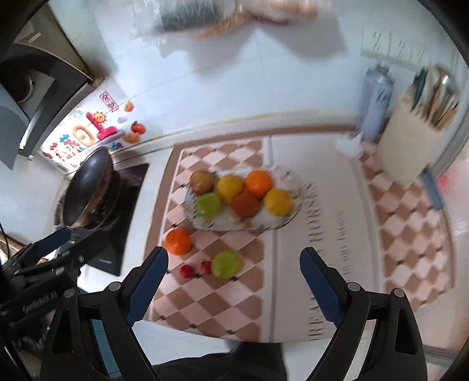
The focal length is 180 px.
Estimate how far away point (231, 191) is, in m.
0.386
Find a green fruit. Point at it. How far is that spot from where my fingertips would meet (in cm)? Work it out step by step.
Where the fingertips would meet: pixel (234, 248), depth ≈ 12.9 cm
Green fruit: pixel (227, 265), depth ≈ 32.3 cm
Forward = object depth − fingertip depth = 32.3 − 12.9 = 19.4 cm
Right of the fingertips ≈ -1.2 cm
Down from the fingertips ≈ 8.8 cm
Distance = √(forward² + right² + down²) = √(19.4² + (-1.2)² + 8.8²) = 21.3 cm
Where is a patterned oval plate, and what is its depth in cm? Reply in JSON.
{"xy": [285, 179], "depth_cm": 40.7}
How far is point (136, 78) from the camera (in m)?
0.362
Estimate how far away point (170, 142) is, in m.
0.591
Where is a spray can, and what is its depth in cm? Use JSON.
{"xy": [375, 110], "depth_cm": 31.4}
